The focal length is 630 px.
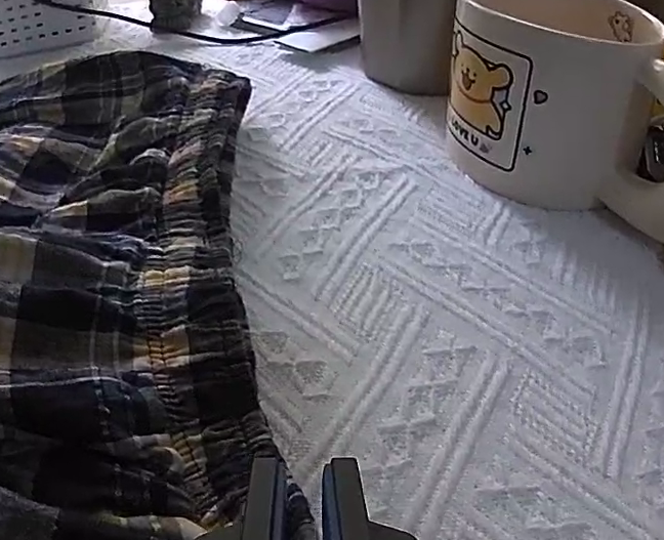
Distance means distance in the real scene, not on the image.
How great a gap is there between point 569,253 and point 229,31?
309mm

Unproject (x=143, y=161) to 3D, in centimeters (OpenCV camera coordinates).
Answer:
(-7.6, -4.5, 24.8)

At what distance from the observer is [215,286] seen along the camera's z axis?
18.3 centimetres

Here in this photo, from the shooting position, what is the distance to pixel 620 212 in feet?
0.84

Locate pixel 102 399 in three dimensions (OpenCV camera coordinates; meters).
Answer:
(-0.057, 0.031, 0.148)

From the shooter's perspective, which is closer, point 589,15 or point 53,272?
point 53,272

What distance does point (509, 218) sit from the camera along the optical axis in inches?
10.28

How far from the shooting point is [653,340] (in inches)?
8.15

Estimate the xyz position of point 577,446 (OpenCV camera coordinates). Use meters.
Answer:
(0.074, 0.051, 0.174)

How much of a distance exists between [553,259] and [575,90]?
0.223 ft

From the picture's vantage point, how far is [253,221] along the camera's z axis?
25.6cm

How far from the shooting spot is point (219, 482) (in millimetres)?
149

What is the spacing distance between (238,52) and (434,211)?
8.37 inches

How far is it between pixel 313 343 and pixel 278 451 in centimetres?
5.0

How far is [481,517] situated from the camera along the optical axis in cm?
15.7

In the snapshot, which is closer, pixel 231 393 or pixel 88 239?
pixel 231 393

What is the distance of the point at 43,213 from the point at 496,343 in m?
0.17

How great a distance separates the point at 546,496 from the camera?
0.16 m

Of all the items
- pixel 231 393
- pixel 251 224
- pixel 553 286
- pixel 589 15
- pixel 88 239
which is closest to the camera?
pixel 231 393

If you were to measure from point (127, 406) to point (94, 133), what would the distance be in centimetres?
18.3

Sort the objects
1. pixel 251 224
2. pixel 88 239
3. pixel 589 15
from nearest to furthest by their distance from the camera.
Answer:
pixel 88 239, pixel 251 224, pixel 589 15

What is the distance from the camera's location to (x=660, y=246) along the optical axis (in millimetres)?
250

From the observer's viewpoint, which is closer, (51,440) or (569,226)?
(51,440)
